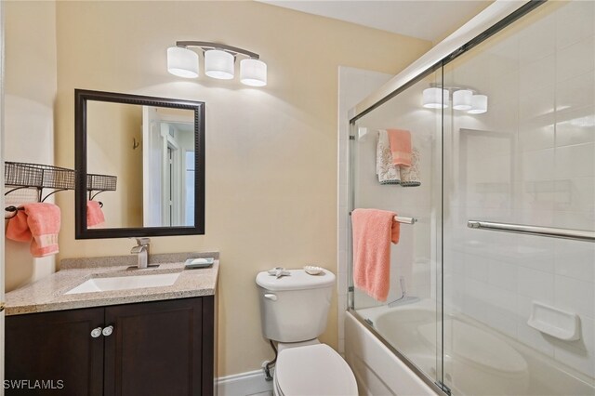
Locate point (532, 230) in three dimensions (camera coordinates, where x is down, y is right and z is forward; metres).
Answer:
(0.13, 0.93, 1.07)

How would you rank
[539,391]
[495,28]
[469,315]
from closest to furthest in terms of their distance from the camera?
[495,28] → [539,391] → [469,315]

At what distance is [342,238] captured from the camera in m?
1.92

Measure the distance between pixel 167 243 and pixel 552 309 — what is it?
2.06 meters

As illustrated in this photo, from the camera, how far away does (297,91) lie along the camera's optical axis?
6.00 ft

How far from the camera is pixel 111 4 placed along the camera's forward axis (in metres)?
1.54

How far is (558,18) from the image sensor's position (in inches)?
44.2

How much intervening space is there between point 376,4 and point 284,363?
2220mm

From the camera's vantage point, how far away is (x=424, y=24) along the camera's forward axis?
1.96 m

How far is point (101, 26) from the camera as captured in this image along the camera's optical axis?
1524 mm

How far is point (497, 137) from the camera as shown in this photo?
143 centimetres

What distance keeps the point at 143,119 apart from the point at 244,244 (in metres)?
0.97

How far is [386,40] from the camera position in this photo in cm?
205

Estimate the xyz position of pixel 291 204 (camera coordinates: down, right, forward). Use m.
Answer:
(0.05, -0.04, 1.82)

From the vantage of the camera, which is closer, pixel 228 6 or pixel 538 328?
pixel 538 328

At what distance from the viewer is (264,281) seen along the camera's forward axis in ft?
5.18

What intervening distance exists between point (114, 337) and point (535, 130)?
2.11m

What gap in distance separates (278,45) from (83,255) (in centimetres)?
175

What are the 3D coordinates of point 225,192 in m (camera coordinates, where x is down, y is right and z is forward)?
(-0.03, -0.46, 1.70)

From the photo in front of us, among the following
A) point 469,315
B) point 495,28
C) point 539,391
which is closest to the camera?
point 495,28

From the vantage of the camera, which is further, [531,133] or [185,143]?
[185,143]

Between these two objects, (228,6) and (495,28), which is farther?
(228,6)

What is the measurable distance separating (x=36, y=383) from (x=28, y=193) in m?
0.82
